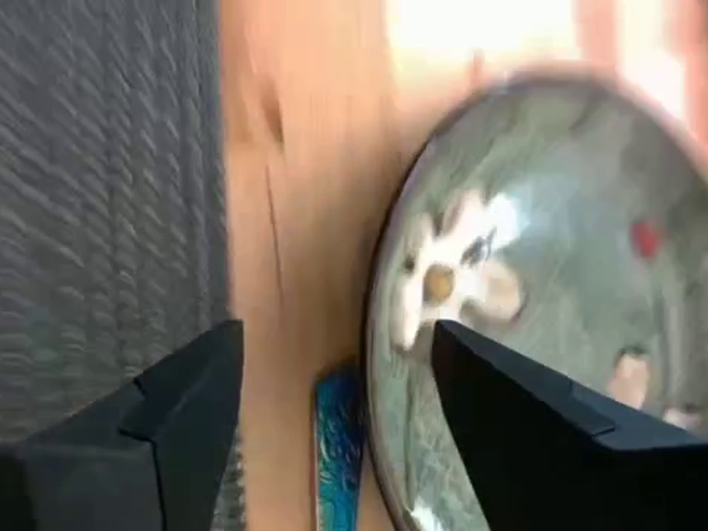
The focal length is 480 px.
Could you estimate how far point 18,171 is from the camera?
0.115 metres

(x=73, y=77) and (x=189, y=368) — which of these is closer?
(x=189, y=368)

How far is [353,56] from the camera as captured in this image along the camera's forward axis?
6.59 inches

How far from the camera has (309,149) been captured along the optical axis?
0.515 feet

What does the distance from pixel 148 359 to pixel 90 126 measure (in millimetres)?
66

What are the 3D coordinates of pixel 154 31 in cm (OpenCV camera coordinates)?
(-5.9, -6.9, 13.4)

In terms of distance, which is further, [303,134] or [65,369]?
[303,134]

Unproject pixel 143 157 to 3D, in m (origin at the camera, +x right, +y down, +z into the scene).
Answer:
(-0.060, -0.031, 0.131)

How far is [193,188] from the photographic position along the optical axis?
0.450 feet

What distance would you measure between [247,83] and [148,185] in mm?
45

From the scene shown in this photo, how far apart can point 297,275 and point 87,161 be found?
69mm

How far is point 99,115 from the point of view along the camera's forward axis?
0.126m

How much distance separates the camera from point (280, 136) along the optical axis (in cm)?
15.2

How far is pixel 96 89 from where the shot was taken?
12.5 centimetres

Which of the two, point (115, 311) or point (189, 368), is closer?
point (189, 368)

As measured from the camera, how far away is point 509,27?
0.208m

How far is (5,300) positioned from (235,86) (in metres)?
0.089

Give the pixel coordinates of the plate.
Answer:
(546,295)
